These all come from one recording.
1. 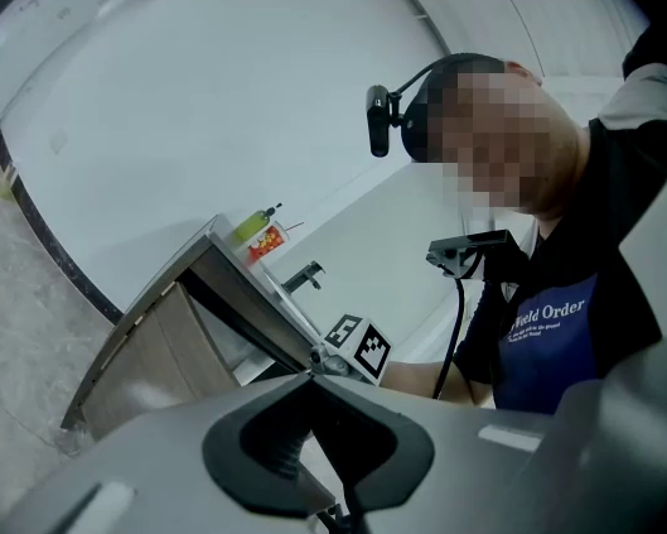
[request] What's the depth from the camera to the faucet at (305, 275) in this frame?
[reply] 77.9 cm
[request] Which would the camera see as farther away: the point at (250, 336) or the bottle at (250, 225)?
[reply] the bottle at (250, 225)
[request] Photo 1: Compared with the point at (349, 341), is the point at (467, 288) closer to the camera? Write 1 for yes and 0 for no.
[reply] 0
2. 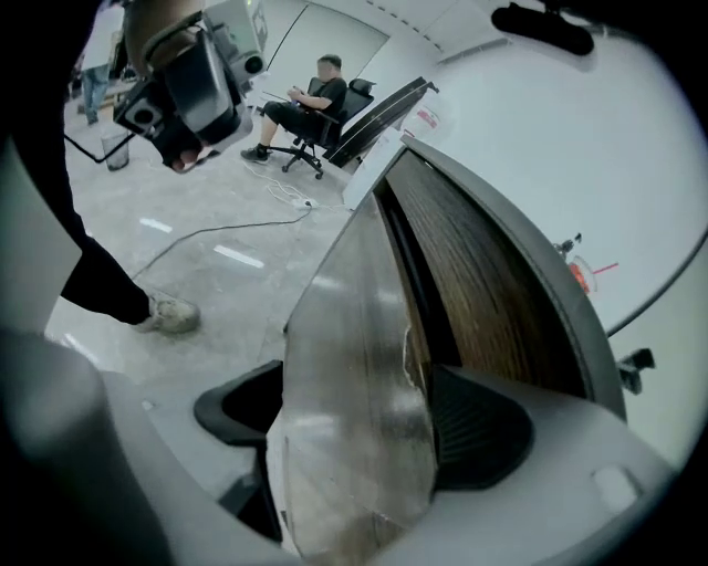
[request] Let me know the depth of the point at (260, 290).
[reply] 74.5 cm
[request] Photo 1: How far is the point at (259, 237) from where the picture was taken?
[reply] 63.9 cm
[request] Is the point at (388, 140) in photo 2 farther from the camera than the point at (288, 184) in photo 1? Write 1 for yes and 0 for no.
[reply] 1
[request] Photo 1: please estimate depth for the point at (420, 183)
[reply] 135.2 cm
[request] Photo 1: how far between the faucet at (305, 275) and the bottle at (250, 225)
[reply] 29.9 cm
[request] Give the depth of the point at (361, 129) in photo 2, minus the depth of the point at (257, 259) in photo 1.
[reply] 117.7 cm
